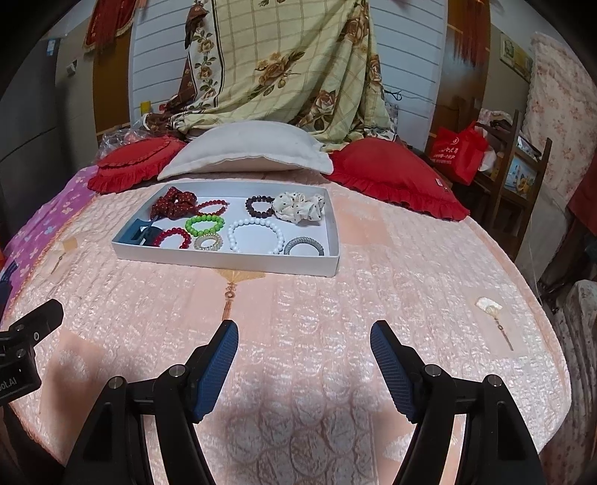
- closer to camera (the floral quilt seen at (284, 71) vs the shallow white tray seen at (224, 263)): The shallow white tray
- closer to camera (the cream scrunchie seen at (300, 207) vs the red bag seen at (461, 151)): The cream scrunchie
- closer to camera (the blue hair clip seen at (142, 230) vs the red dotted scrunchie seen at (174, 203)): The blue hair clip
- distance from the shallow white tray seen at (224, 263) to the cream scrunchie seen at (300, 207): 14.5 centimeters
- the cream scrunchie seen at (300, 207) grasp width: 8.4 centimeters
